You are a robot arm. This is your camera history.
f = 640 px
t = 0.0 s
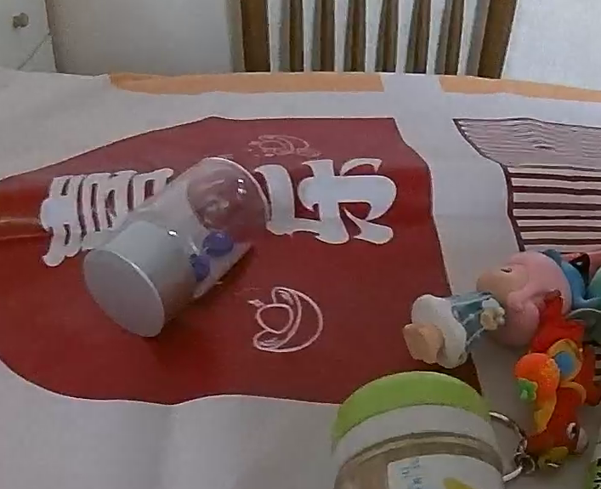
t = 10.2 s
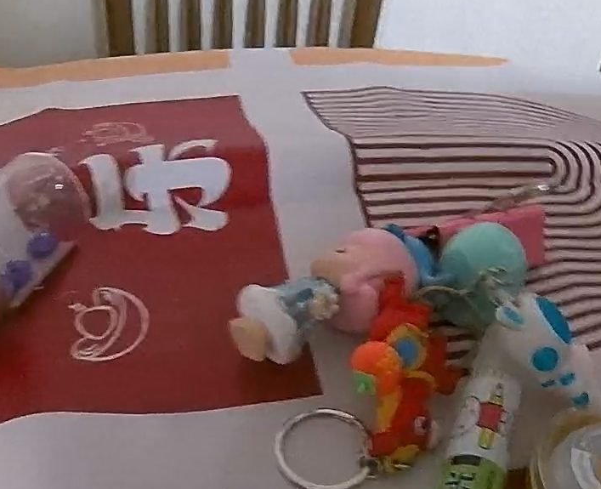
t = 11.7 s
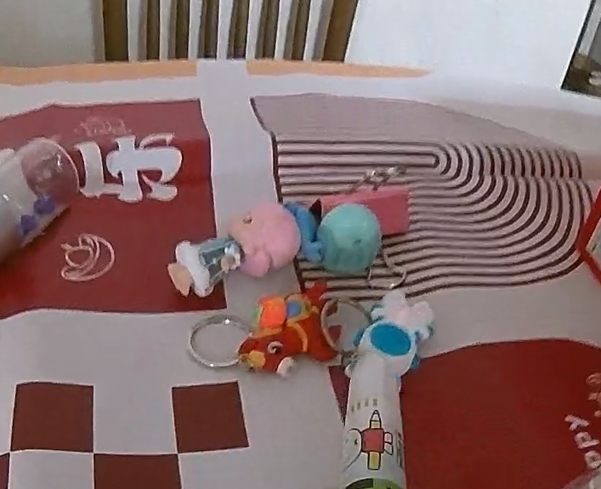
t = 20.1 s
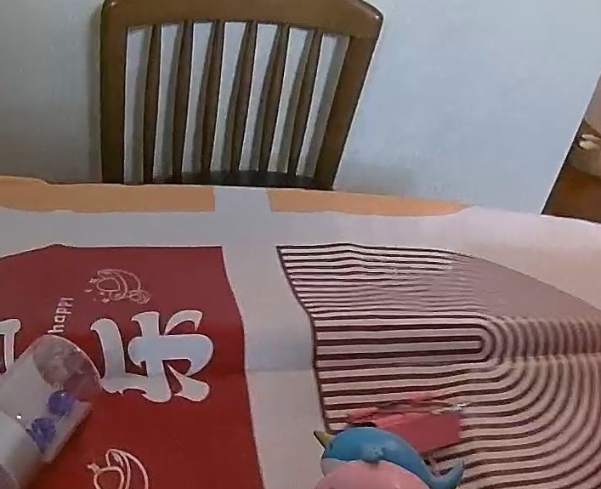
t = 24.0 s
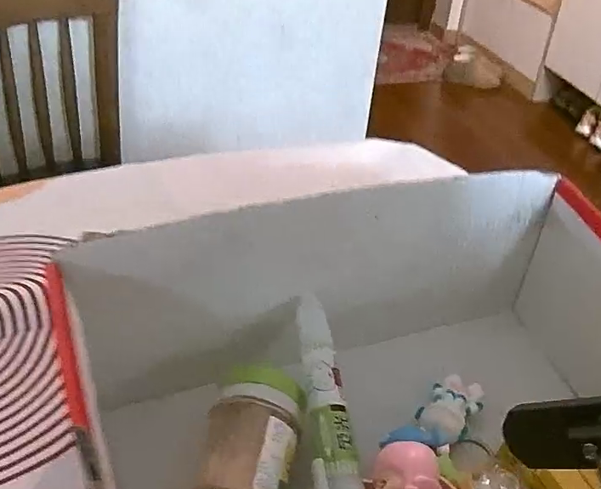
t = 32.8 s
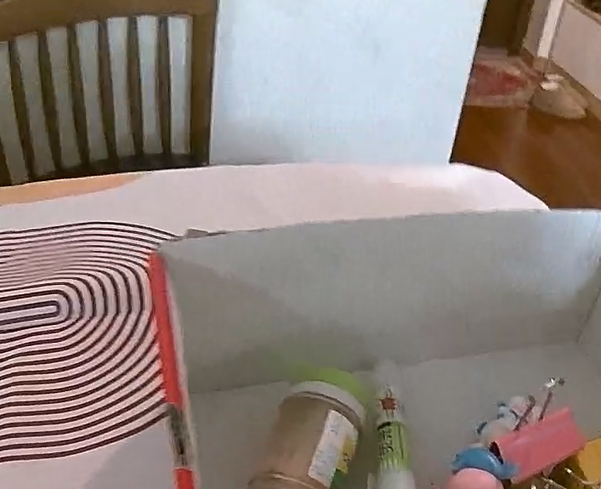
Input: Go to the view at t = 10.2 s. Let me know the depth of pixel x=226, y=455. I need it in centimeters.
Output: 17.1cm
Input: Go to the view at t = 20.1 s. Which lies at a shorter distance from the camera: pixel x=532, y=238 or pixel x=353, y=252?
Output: pixel x=353, y=252
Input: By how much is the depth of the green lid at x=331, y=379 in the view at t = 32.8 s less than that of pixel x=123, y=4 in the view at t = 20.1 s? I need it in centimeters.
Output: 53.9cm
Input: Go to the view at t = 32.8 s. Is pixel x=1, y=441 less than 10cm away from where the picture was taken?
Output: no
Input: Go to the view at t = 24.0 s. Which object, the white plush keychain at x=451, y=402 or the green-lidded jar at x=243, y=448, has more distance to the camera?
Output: the white plush keychain
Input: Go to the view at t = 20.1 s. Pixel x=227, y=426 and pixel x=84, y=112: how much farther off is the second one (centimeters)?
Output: 73.8cm
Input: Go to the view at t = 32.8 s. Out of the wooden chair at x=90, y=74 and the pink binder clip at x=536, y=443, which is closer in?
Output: the pink binder clip
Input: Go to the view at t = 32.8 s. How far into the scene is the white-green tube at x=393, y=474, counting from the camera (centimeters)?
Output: 27.7cm
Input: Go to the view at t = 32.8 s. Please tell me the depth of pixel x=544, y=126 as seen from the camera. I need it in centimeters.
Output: 240.4cm
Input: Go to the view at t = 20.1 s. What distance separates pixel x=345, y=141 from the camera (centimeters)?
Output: 112.4cm
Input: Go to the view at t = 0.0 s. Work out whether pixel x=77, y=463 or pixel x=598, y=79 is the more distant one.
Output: pixel x=598, y=79
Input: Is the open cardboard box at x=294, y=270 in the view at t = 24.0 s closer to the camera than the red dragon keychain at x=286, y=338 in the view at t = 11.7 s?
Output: no
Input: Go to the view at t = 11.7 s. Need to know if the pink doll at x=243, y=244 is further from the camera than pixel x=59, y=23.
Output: no
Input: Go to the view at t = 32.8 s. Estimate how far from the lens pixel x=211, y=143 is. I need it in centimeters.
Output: 123.6cm
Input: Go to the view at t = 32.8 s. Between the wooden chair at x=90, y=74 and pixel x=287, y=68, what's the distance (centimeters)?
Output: 36.2cm
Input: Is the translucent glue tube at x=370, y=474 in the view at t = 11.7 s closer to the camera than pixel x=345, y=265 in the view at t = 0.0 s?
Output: yes
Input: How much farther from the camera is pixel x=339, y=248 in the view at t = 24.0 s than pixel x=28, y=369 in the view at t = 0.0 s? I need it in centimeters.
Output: 10.5cm
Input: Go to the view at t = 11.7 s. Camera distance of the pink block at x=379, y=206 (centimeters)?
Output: 32.7cm
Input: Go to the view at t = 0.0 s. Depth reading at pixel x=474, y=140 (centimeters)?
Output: 35.1cm
